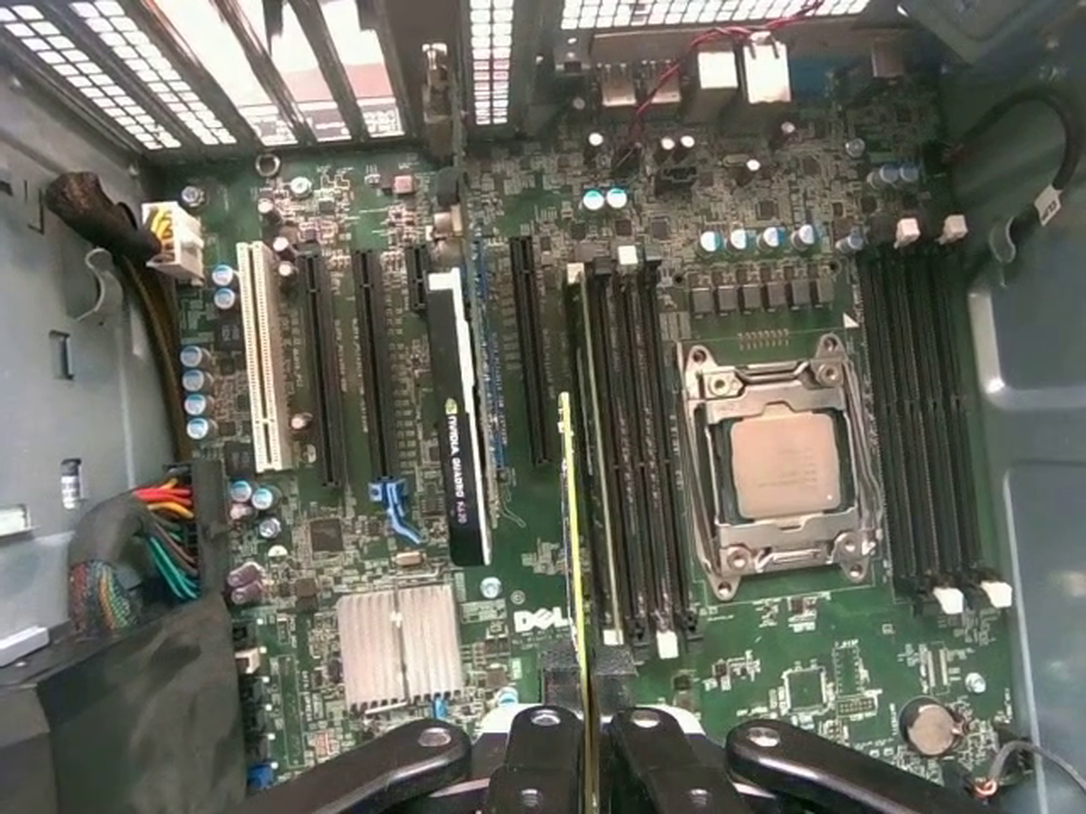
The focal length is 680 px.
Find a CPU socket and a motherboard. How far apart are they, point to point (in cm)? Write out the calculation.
CPU socket: pixel (783, 484), depth ~ 26.7 cm
Motherboard: pixel (530, 397), depth ~ 26.1 cm
Offset across the image ~ 10.6 cm
Depth offset = 26.7 - 26.1 = 0.6 cm
Distance = sqrt(offset across the image**2 + depth offset**2) = sqrt(10.6**2 + 0.6**2) = 10.6 cm
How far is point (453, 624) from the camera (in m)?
0.253
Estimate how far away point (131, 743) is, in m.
0.170
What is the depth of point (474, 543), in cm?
19.8
